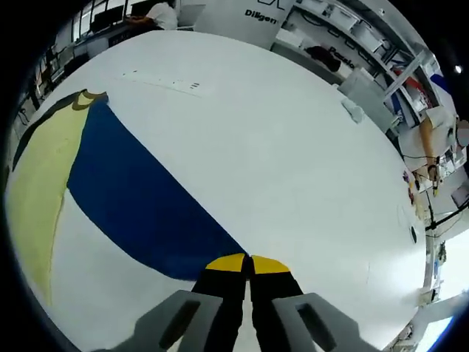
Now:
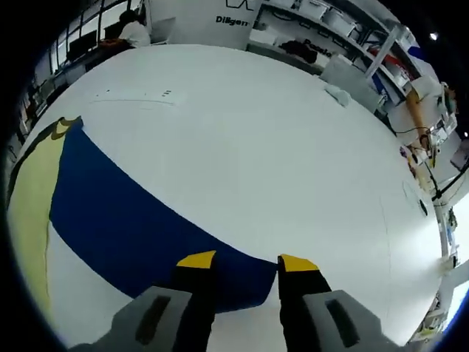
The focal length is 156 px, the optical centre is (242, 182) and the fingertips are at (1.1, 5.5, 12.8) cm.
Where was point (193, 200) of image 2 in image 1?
[211, 190]
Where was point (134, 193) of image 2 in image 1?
[158, 177]
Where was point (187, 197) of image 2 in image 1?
[206, 187]
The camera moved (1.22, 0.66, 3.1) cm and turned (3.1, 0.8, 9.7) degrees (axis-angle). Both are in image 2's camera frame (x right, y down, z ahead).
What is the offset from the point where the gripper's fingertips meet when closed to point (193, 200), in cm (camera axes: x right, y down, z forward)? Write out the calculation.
Match in image 1: (211, 190)
Lens distortion: small
Without the rotation = (211, 190) rotated by (-3.1, -0.8, -9.7) degrees = (211, 204)
Disparity in x = 211 - 193 = 18 px
Pixels from centre = 211 - 242 = -31 px
Depth = (focal length * move right - pixels from centre * move ahead) / disparity = (156 * 1.22 - (-31) * 3.1) / 18 = (190.32 - (-96.1)) / 18 = 286.42 / 18 = 15.9 cm
Right of the camera ~ -5.3 cm
Down from the camera ~ 1.8 cm
From the fingertips = (right, down, depth) - fingertips = (-5.3, 1.8, 15.9) - (1.1, 5.5, 12.8) = (-6.4, -3.7, 3.1) cm
Between the fingers? no
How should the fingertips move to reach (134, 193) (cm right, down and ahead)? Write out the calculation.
Match in image 1: (158, 177)
Lens distortion: too large to triangulate
Depth ~ 14.4 cm
Right of the camera ~ -12.2 cm
Down from the camera ~ 1.2 cm
From the fingertips = (right, down, depth) - fingertips = (-12.2, 1.2, 14.4) - (1.1, 5.5, 12.8) = (-13.3, -4.3, 1.6) cm
Between the fingers? no
